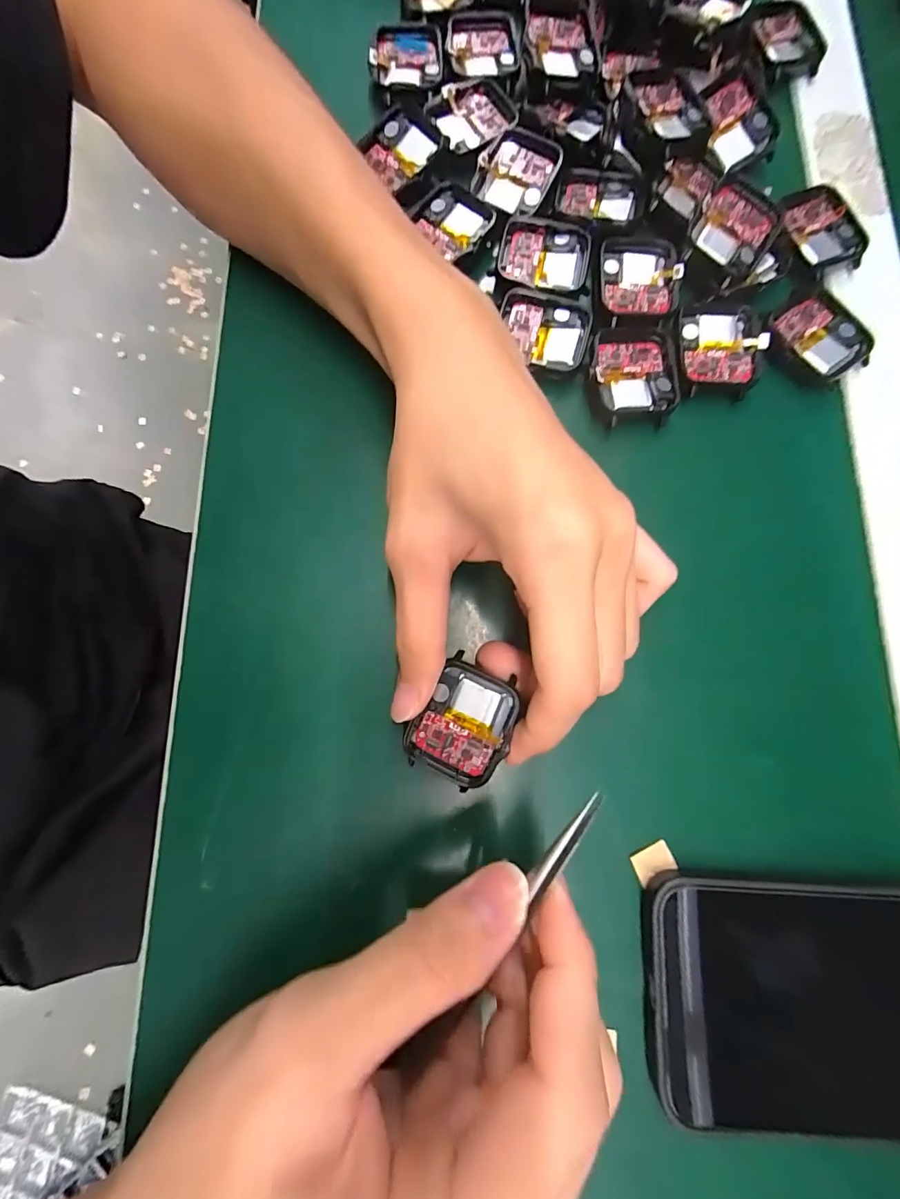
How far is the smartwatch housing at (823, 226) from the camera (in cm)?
22.4
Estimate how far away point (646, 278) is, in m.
0.21
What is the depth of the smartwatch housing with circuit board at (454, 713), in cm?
18.1
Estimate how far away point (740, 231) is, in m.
0.21
